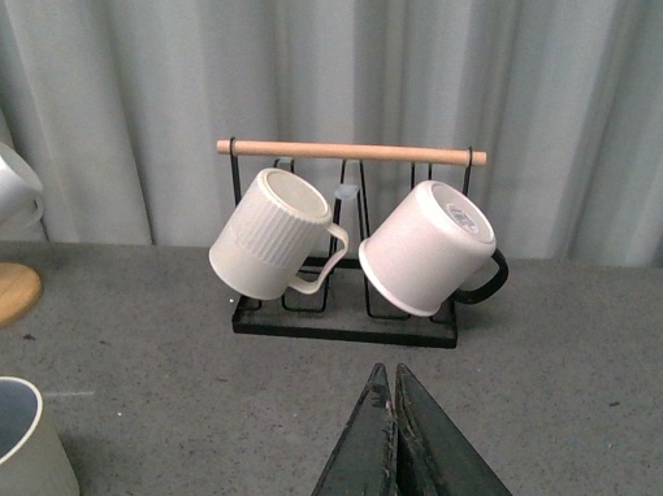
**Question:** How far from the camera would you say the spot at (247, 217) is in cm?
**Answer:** about 44.4 cm

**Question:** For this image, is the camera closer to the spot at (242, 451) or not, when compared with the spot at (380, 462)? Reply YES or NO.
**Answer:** NO

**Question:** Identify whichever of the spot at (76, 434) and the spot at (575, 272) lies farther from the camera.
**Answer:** the spot at (575, 272)

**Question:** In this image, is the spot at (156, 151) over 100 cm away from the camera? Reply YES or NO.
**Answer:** NO

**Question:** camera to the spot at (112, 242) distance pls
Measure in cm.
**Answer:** about 67.4 cm

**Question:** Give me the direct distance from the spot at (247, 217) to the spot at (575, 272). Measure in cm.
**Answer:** about 41.3 cm

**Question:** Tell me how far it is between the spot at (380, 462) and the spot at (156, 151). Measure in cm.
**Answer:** about 60.4 cm

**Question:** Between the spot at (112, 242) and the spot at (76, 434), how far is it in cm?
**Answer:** about 31.5 cm

